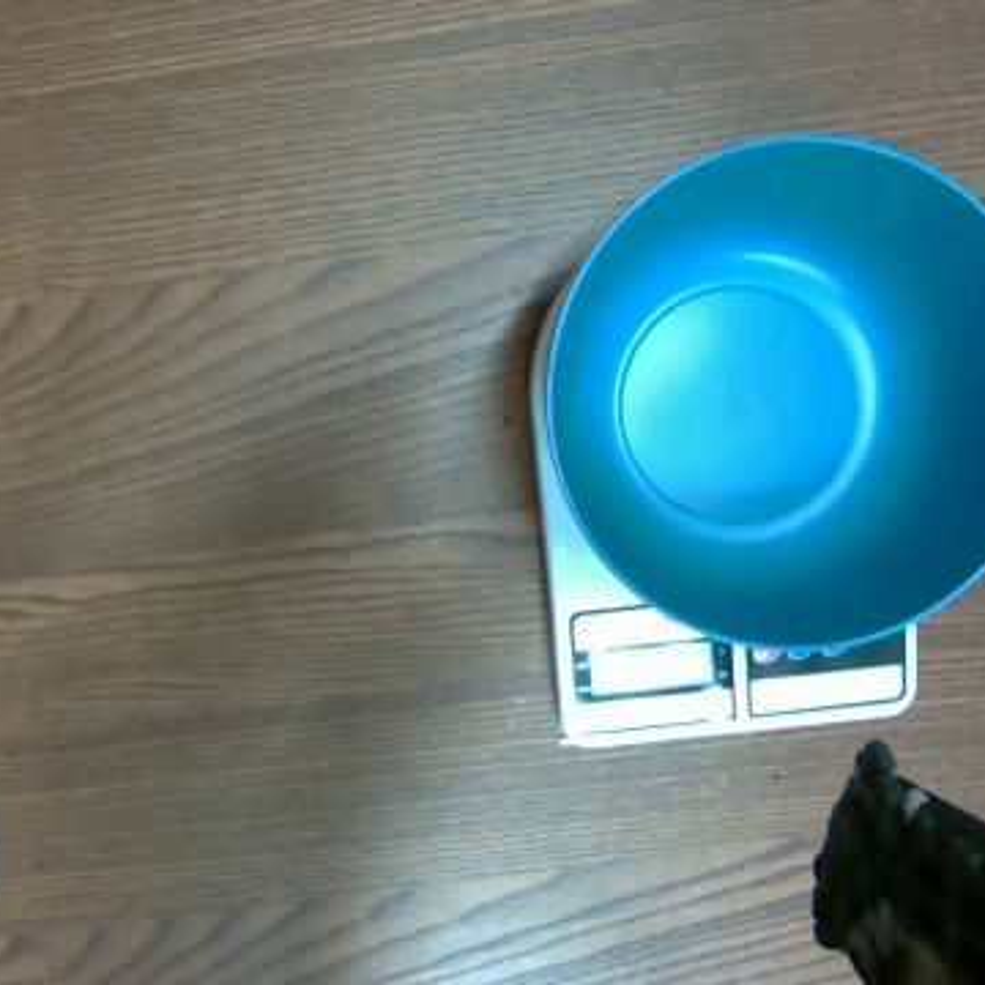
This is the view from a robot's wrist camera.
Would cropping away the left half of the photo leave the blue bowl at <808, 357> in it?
Yes.

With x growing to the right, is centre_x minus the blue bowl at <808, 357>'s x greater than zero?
No.

